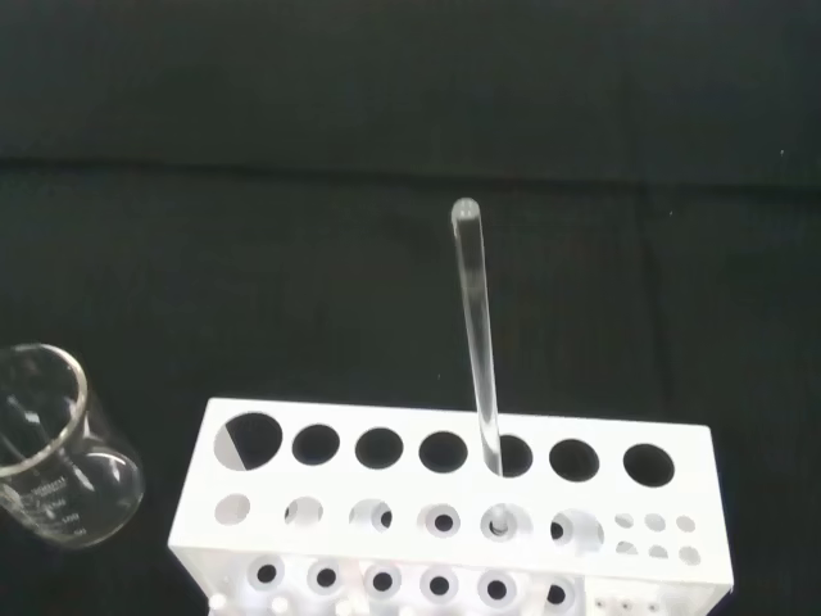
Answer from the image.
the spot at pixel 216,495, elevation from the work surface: 9 centimeters
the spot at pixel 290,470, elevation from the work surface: 9 centimeters
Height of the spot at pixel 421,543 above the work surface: 9 centimeters
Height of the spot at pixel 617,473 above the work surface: 9 centimeters
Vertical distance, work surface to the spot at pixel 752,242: 0 centimeters
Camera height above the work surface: 40 centimeters
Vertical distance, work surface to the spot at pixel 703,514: 9 centimeters
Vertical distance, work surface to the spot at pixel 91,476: 5 centimeters
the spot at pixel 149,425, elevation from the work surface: 0 centimeters
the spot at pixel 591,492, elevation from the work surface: 9 centimeters
